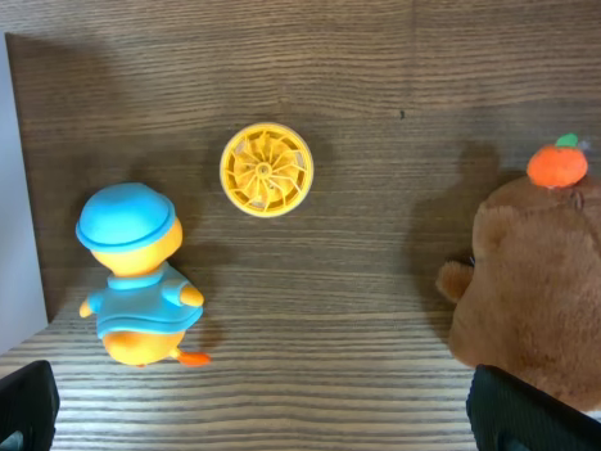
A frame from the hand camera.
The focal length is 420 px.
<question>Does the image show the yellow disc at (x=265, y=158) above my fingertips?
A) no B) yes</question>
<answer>B) yes</answer>
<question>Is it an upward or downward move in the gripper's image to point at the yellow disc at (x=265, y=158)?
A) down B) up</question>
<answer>B) up</answer>
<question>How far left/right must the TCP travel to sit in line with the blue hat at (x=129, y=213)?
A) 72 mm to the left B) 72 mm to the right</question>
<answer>A) 72 mm to the left</answer>
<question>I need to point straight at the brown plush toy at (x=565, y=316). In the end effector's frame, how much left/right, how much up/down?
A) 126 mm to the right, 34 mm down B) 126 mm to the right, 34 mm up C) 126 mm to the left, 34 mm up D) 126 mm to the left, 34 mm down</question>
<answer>A) 126 mm to the right, 34 mm down</answer>
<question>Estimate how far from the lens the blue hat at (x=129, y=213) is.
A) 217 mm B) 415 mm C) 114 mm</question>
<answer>A) 217 mm</answer>
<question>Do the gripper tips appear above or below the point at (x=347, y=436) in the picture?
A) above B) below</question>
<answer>A) above</answer>
